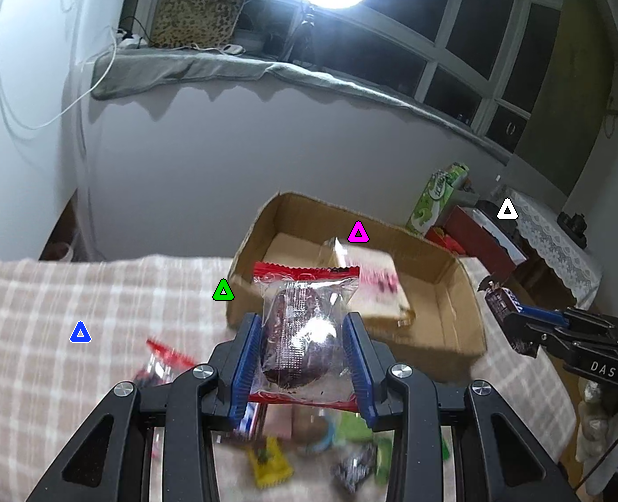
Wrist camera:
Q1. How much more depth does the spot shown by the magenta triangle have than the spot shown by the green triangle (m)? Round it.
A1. 0.07 m

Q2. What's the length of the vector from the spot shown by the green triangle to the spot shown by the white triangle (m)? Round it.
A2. 1.30 m

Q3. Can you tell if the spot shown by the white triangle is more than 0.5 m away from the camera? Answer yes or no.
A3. Yes

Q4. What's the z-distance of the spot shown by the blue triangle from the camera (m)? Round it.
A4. 0.18 m

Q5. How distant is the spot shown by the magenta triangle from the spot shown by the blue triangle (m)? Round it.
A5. 0.34 m

